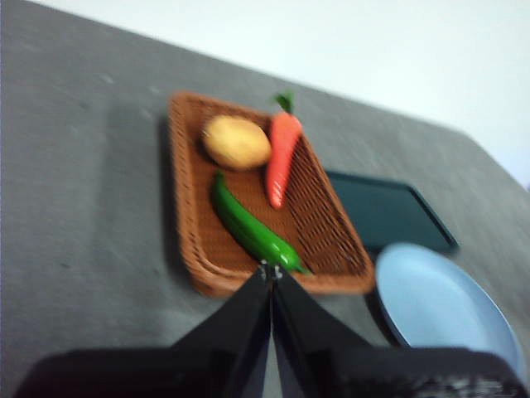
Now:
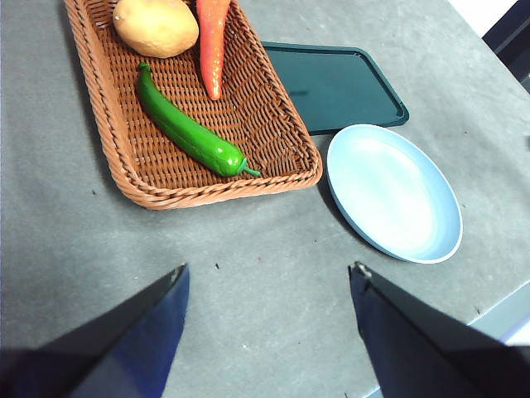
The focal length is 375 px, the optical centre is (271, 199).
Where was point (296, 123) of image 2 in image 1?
[351, 234]
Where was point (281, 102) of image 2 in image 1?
[338, 215]
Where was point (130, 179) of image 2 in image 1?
[196, 257]
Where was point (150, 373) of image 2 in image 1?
on the gripper
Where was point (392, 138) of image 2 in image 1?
[443, 267]
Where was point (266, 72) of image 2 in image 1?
[325, 190]
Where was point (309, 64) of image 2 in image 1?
[361, 191]
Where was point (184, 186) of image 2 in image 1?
[238, 277]
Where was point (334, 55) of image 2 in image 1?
[385, 186]
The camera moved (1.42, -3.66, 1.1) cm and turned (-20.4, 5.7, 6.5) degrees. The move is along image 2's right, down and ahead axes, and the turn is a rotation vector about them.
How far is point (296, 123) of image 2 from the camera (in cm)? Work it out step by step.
Match in image 1: (351, 234)
Lens distortion: small
Without the rotation = (351, 234) rotated by (20.4, -5.7, -6.5) degrees = (310, 91)
Shift in y = 91 - 123 = -32 px
Pixels from centre = 91 - 199 = -108 px
Depth = (focal length * move down - pixels from centre * move ahead) / shift = (375 * (-3.66) - (-108) * 1.1) / (-32) = (-1372.5 - (-118.8)) / (-32) = -1253.7 / (-32) = 39.2 cm
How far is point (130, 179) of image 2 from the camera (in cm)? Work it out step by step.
Match in image 1: (196, 257)
Lens distortion: small
Without the rotation = (196, 257) rotated by (20.4, -5.7, -6.5) degrees = (155, 133)
Shift in y = 133 - 179 = -46 px
Pixels from centre = 133 - 199 = -66 px
Depth = (focal length * move down - pixels from centre * move ahead) / shift = (375 * (-3.66) - (-66) * 1.1) / (-46) = (-1372.5 - (-72.6)) / (-46) = -1299.9 / (-46) = 28.3 cm
